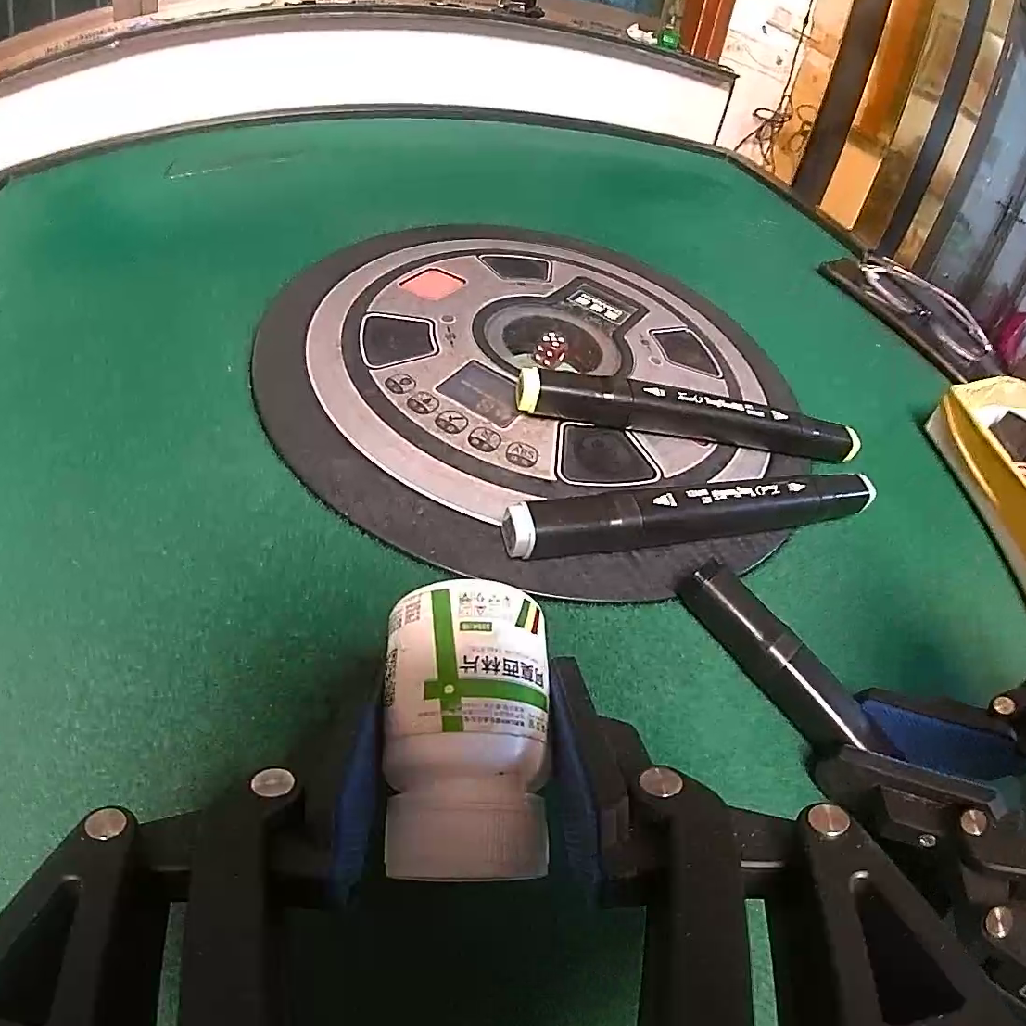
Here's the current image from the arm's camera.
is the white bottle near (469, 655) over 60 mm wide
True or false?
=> False
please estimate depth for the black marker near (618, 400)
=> 177 mm
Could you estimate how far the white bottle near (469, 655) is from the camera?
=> 99 mm
